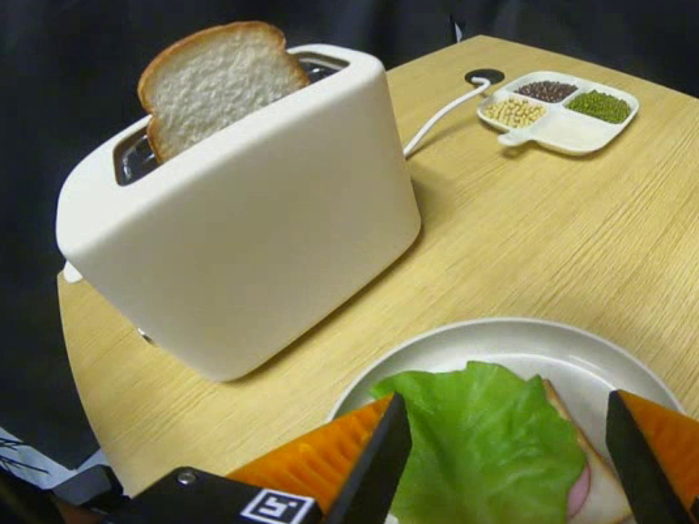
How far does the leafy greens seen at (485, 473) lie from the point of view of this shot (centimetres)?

Approximately 17.8 cm.

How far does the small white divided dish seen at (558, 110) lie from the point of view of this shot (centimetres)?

Approximately 38.4 cm.

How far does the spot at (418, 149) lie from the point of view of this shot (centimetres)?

Approximately 42.2 cm.

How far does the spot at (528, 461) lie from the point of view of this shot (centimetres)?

Approximately 17.2 cm.

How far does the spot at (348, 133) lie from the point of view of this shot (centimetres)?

Approximately 22.5 cm.

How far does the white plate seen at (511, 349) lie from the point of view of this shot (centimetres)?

Approximately 23.6 cm.

